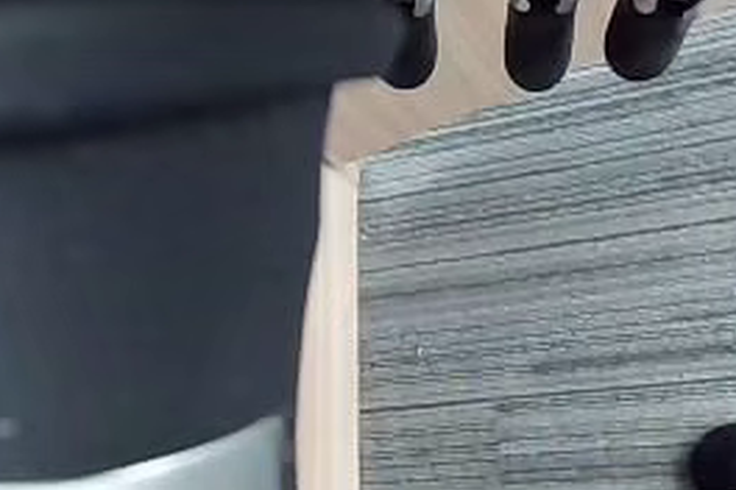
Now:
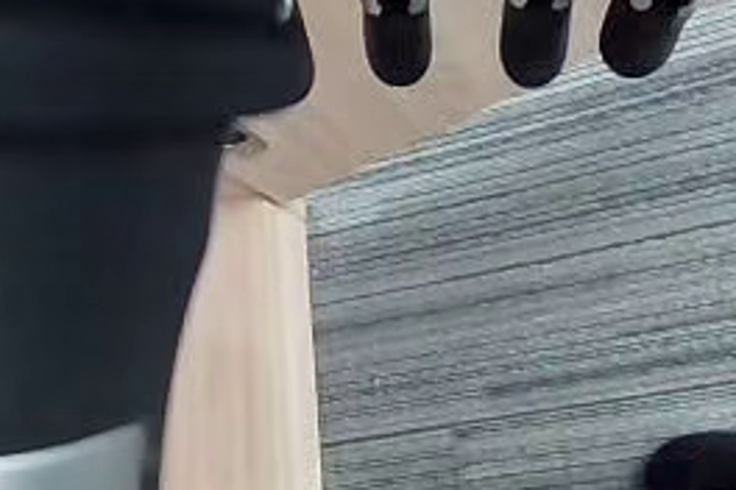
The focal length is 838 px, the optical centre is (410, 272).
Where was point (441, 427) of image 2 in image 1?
[481, 400]
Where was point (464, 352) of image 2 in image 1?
[509, 327]
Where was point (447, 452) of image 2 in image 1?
[486, 426]
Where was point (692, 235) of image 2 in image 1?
out of view
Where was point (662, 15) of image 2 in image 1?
on the gripper
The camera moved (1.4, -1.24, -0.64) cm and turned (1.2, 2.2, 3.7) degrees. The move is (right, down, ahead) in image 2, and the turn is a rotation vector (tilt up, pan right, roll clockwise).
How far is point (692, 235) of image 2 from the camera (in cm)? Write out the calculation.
In image 1: out of view, so can't triangulate
Depth by eye ≈ 63.2 cm
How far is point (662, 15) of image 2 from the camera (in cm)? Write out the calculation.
In image 1: it moves with the camera, so can't triangulate
Depth by eye ≈ 15.4 cm
